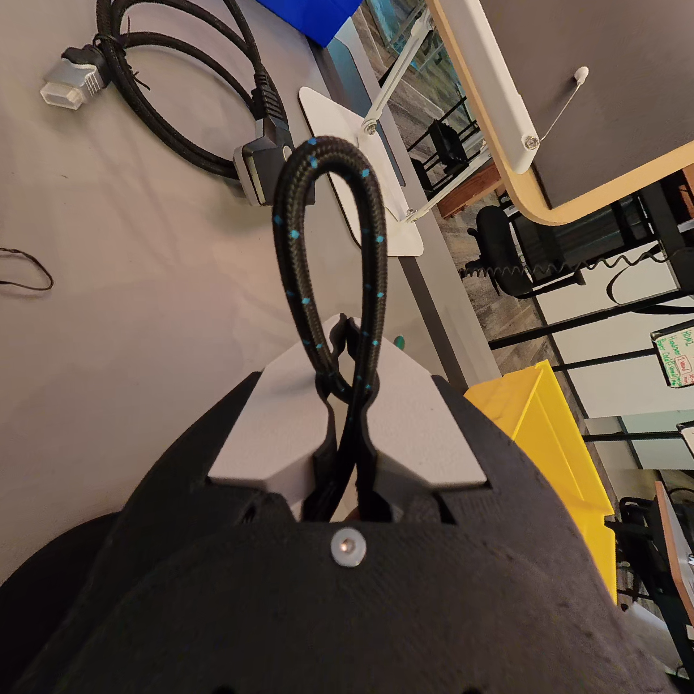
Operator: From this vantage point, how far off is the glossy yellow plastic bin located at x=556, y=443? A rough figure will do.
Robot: Roughly 380 mm
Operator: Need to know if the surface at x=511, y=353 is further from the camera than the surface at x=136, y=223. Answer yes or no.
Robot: Yes
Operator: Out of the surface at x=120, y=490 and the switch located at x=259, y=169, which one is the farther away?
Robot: The switch located at x=259, y=169
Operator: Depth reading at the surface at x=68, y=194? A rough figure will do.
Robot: Roughly 168 mm
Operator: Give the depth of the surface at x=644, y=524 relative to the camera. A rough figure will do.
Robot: Roughly 2021 mm
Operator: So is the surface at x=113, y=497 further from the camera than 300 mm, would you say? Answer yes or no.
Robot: No
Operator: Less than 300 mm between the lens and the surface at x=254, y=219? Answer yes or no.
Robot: Yes
